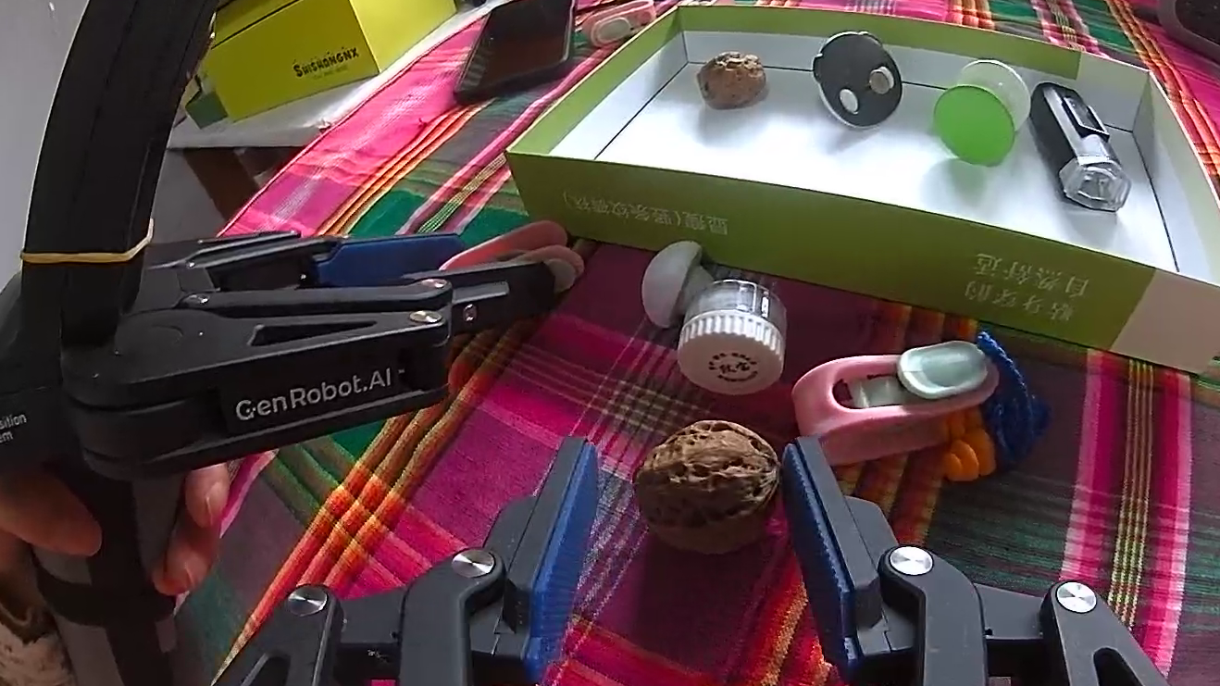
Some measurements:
<question>how far away is the pink clip at pixel x=855, y=435 from the camera in this shot
Report lengths in centimeters.</question>
<answer>~12.0 centimeters</answer>
<question>How about the walnut at pixel x=706, y=490, does it exceed 1 centimeter across?</question>
<answer>yes</answer>
<question>Say the depth of the walnut at pixel x=706, y=490. Report lengths in centimeters.</question>
<answer>~10.9 centimeters</answer>
<question>Distance from the walnut at pixel x=706, y=490 to the pink clip at pixel x=855, y=435 (centimeters)?</question>
<answer>~3.6 centimeters</answer>
